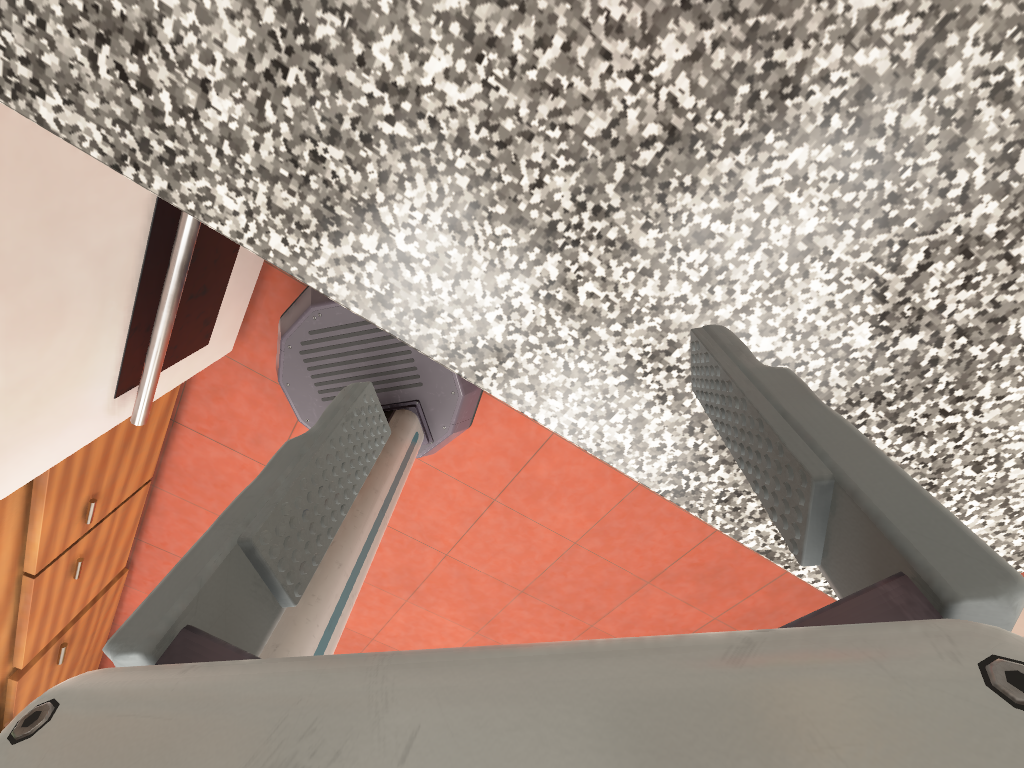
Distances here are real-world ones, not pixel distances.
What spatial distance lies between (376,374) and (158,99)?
2.764ft

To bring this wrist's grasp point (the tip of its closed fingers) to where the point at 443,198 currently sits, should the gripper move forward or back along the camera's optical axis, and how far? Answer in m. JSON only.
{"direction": "forward", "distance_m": 0.107}

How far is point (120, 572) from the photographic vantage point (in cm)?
179.9

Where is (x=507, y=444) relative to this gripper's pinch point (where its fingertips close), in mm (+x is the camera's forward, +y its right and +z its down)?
(1298, -20, 200)

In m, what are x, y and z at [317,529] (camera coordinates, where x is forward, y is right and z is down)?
(0.108, -0.048, 0.036)

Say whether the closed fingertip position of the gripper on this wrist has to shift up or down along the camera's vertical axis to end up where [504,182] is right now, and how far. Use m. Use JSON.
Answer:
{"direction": "up", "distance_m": 0.115}

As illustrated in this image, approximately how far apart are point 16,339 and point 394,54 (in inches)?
28.68

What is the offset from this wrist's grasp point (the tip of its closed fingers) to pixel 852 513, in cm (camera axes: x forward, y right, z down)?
(-7.8, 4.8, 2.0)

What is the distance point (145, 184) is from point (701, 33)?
0.319 m

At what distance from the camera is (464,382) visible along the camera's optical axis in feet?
3.520

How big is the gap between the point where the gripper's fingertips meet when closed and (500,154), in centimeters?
15.8

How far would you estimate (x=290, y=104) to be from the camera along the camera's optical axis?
236mm

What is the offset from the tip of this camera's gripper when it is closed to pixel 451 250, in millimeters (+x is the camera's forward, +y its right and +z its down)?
(121, -42, -82)

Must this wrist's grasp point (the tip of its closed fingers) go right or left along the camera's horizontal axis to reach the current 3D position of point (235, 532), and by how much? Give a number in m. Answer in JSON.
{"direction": "left", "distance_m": 0.062}

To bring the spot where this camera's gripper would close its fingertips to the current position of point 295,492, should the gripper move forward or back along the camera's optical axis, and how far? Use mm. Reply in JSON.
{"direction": "back", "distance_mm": 43}

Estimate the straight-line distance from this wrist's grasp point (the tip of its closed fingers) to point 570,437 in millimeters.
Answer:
189

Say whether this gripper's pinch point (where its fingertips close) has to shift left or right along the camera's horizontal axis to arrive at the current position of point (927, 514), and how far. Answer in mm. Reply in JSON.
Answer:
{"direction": "right", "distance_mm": 53}

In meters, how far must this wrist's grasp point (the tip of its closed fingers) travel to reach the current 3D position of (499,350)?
0.153

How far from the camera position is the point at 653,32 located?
0.691 feet

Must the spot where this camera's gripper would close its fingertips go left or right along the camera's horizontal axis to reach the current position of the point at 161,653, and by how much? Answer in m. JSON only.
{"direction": "left", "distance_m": 0.063}
